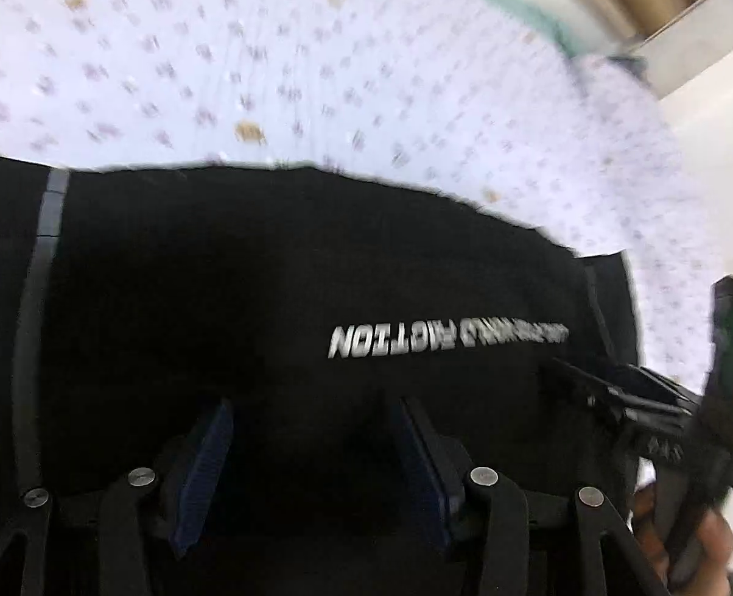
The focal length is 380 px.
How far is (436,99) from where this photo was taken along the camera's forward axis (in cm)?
35.8

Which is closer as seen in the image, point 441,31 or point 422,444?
point 422,444

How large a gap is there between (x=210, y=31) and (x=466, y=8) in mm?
464

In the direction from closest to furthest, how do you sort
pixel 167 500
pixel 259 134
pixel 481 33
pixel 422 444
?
pixel 167 500 → pixel 422 444 → pixel 259 134 → pixel 481 33

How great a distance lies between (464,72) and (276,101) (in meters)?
0.29

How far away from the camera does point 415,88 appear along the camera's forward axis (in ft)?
1.12

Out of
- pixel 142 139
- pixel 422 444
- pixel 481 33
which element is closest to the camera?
pixel 422 444

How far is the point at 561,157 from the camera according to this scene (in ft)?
1.62

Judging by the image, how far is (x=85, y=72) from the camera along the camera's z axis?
17.1 centimetres

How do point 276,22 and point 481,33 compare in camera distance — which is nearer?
point 276,22

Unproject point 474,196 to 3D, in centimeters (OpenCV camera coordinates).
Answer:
(10.7, -9.8, 35.0)

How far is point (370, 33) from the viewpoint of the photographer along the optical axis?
330 mm

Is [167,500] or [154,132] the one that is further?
[154,132]

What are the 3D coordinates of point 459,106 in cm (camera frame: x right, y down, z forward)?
(11.0, -21.4, 37.8)

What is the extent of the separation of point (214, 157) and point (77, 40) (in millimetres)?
161

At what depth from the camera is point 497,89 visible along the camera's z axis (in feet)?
1.45

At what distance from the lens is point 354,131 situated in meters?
0.28

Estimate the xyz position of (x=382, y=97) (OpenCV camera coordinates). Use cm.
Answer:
(1.9, -18.4, 31.2)

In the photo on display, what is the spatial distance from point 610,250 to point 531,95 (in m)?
0.27

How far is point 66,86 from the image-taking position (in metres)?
0.16

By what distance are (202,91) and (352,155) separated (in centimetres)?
12.4

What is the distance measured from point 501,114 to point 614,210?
0.31 m

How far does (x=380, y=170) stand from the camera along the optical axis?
11.42 inches
